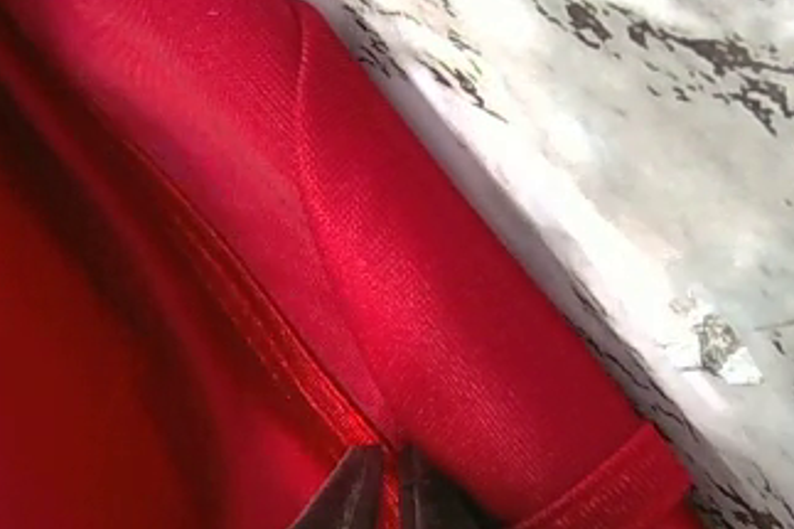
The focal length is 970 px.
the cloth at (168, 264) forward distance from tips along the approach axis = 3.2 cm
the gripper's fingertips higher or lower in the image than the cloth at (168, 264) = Lower
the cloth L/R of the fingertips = Left
